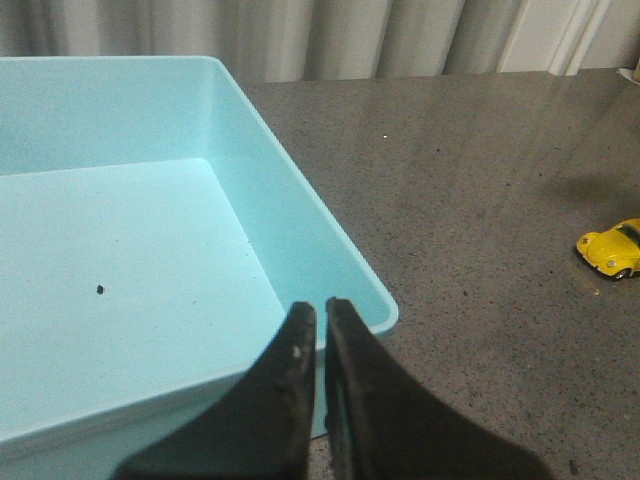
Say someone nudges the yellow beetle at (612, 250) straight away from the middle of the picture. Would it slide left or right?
right
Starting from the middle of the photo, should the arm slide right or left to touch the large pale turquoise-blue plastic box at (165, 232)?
left
